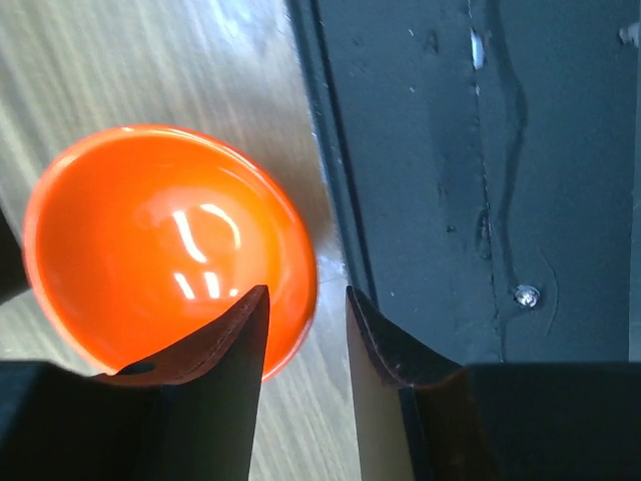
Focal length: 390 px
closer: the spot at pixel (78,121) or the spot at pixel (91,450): The spot at pixel (91,450).
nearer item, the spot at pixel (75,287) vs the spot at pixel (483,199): The spot at pixel (75,287).
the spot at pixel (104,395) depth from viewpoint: 43 mm.
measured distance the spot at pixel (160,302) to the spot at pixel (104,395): 144 mm.
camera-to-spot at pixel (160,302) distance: 178 mm.
